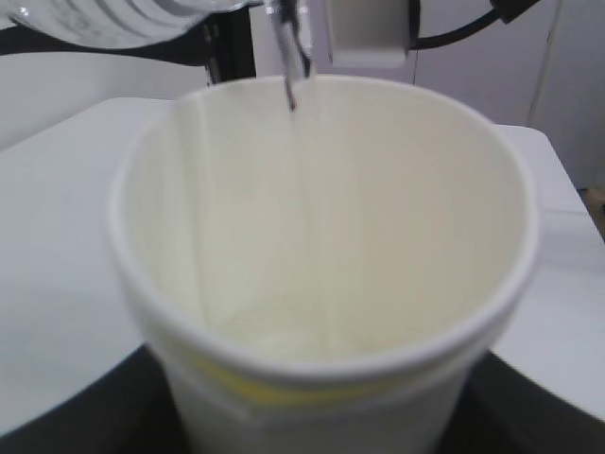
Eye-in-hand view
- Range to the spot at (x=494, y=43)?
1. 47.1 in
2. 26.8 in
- 1
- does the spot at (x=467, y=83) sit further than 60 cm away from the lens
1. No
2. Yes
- 2
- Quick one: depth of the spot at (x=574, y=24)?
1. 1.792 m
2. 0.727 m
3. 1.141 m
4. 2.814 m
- 3
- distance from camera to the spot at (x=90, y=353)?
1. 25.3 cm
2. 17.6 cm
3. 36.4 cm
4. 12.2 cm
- 1
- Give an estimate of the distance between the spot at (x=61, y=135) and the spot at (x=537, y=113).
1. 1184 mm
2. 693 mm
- 1
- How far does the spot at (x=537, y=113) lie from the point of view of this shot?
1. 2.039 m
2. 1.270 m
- 2
